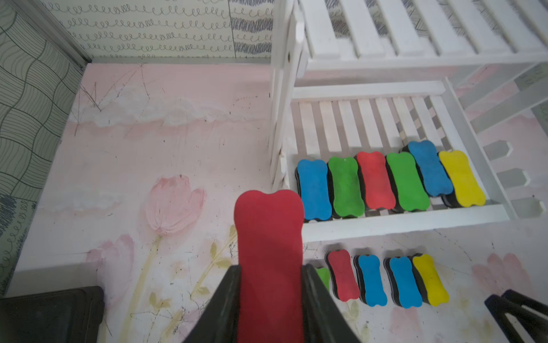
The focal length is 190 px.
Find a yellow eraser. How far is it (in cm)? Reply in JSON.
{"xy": [434, 294], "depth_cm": 31.6}
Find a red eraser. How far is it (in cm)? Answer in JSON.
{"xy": [269, 216], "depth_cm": 9.6}
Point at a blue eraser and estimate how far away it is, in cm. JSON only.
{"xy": [368, 262], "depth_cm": 33.0}
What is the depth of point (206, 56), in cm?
51.2
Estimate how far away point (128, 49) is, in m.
0.487
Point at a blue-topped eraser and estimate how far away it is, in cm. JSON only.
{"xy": [311, 170], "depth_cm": 24.0}
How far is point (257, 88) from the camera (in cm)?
47.0
